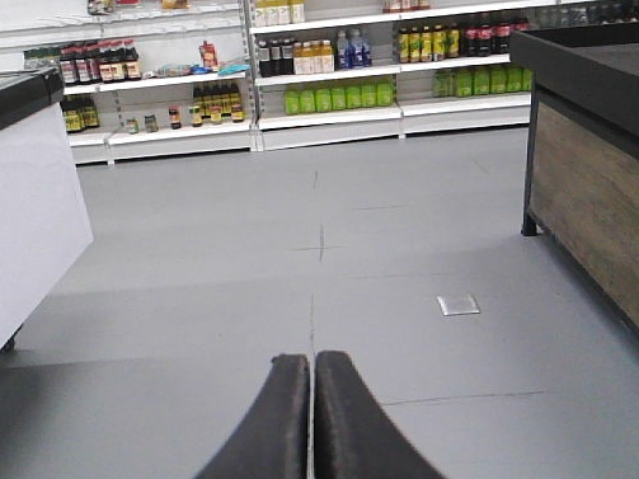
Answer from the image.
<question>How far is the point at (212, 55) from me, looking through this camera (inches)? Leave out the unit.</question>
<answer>162.5</answer>
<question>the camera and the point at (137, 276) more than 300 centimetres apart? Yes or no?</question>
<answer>no</answer>
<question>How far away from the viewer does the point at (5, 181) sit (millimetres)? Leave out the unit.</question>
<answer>1448</answer>
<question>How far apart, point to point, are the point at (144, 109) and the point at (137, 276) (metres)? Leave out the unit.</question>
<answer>2.128</answer>
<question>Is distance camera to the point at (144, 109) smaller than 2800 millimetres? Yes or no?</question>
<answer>no</answer>
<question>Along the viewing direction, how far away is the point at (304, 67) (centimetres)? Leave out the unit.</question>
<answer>391.2</answer>
